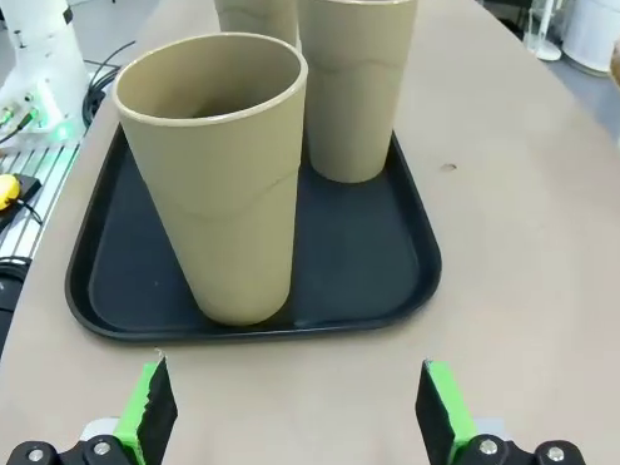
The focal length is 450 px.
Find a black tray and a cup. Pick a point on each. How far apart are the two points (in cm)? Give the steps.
Black tray: pixel (367, 261), depth ≈ 31.7 cm
Cup: pixel (226, 130), depth ≈ 16.2 cm
Difference in the image plane ≈ 9.6 cm
Depth difference = 31.7 - 16.2 = 15.5 cm
Straight-line distance = √(difference in the image plane² + depth difference²) = √(9.6² + 15.5²) = 18.2 cm
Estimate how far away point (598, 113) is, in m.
2.06
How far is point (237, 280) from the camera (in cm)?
24.2
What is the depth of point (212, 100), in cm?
23.8
